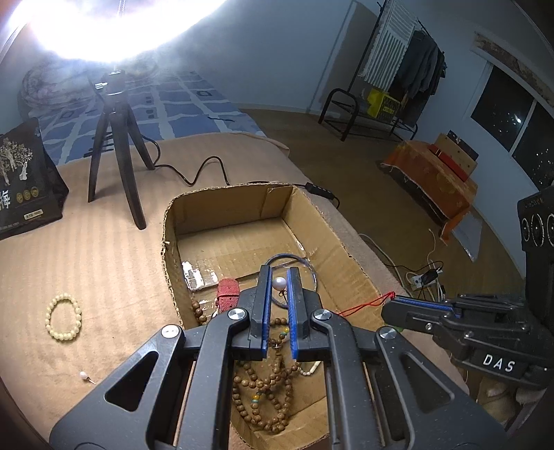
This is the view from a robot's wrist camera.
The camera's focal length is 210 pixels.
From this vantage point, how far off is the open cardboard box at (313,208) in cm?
26.2
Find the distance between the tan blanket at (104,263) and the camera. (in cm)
19.3
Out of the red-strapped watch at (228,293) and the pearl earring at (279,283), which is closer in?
red-strapped watch
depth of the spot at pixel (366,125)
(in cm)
221.5
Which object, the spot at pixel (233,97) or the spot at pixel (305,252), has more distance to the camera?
spot at pixel (233,97)
